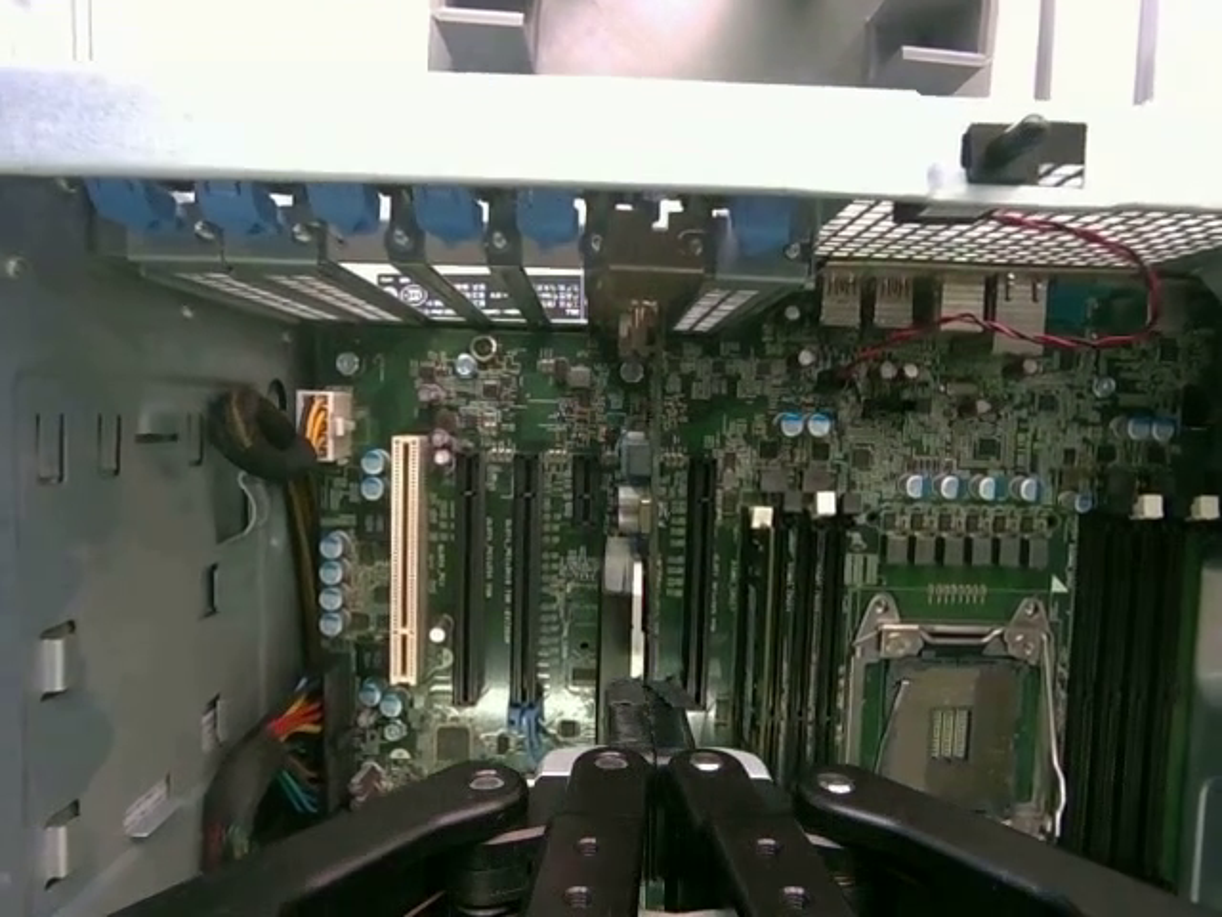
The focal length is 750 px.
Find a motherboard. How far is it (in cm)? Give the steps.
Pixel: (812, 535)
Endpoints: (319, 559), (1077, 570)
Size in pixels = √((1077 - 319)² + (570 - 559)²) = 758 px
Actual size ≈ 27.4 cm
Distance from the camera = focal length · actual size / size in pixels = 750 · 27.4 / 758 = 27.1 cm
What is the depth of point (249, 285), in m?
0.18
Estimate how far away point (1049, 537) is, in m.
0.27
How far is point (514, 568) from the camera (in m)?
0.27
